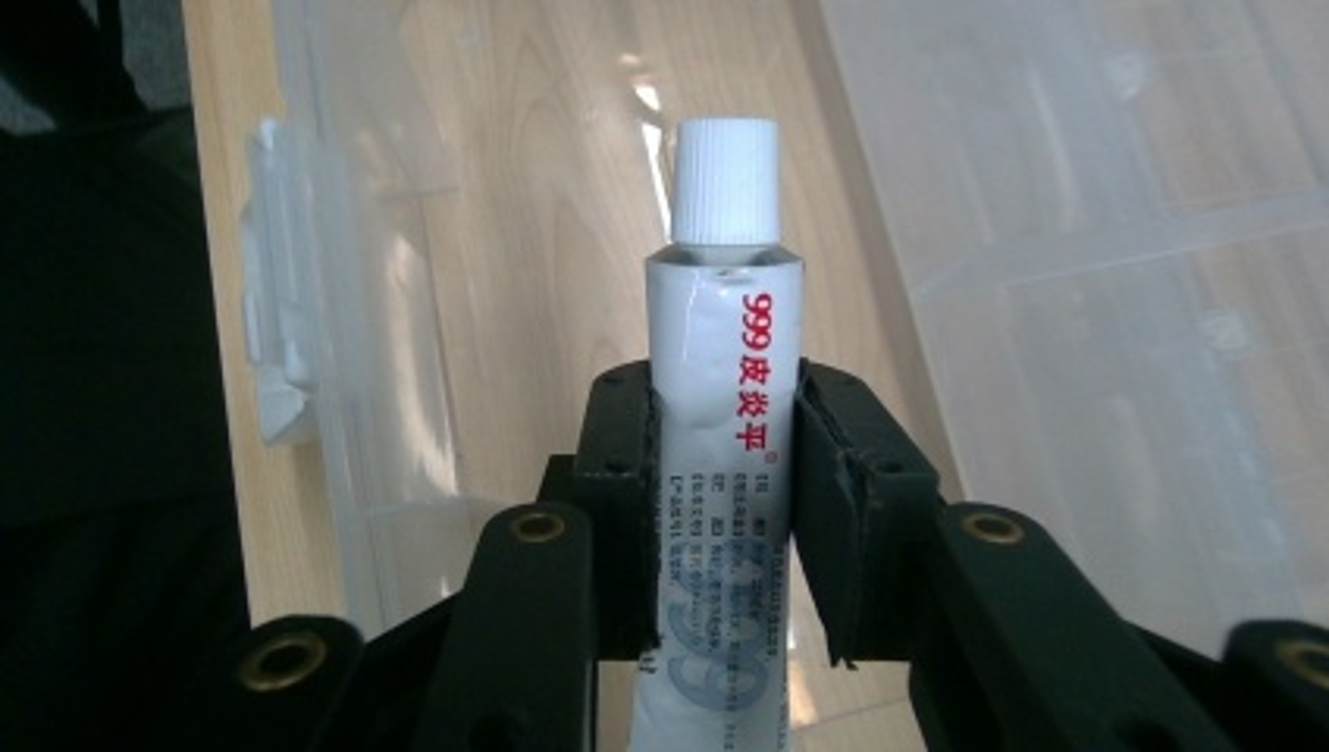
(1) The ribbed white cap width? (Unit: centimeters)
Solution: Around 1.3 centimetres, I'd say.
